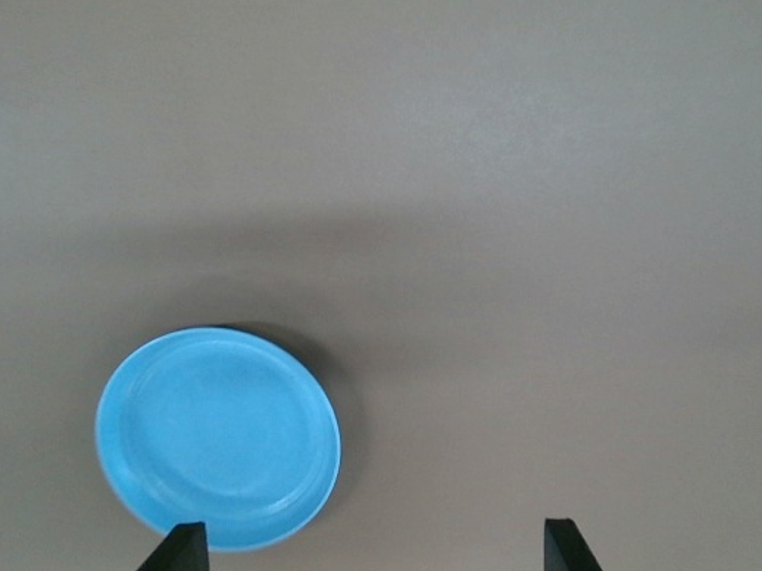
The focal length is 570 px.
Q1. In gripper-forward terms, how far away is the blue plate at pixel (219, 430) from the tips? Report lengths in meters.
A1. 0.311 m

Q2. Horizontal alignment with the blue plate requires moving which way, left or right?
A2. Left

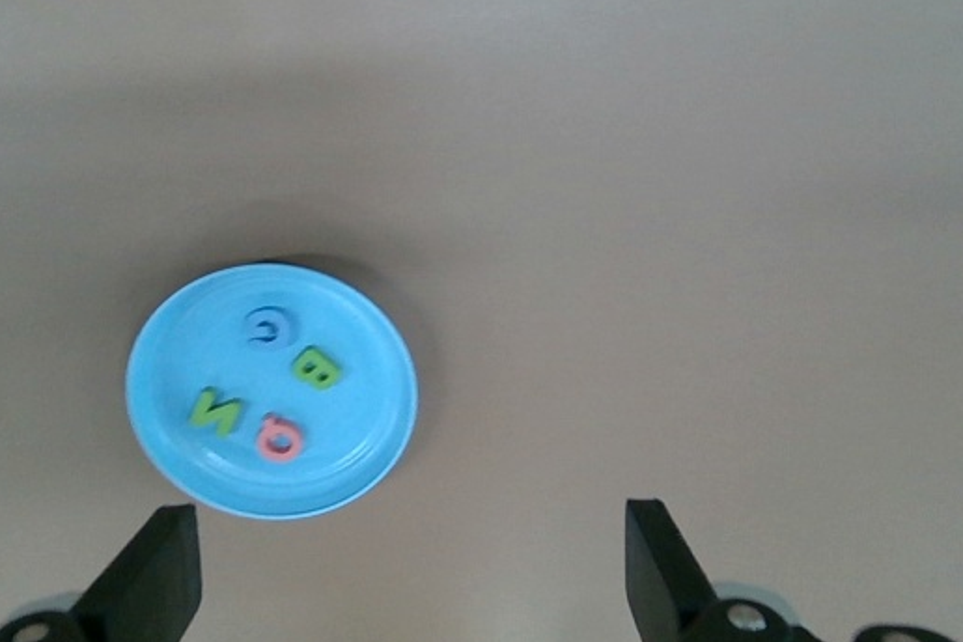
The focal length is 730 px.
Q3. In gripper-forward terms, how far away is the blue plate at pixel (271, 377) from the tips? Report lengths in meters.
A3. 0.350 m

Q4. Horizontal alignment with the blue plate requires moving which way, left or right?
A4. Left

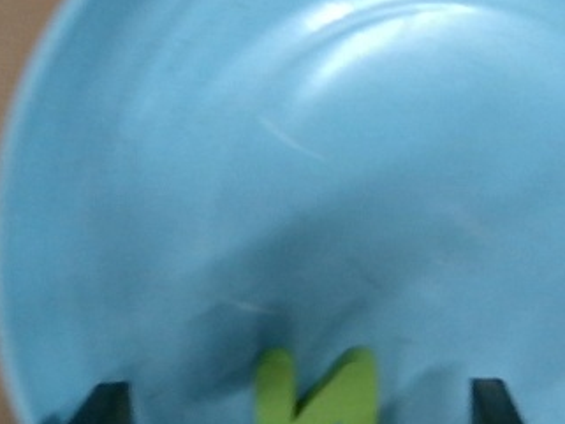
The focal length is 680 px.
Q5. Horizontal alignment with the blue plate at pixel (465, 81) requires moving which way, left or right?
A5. Right

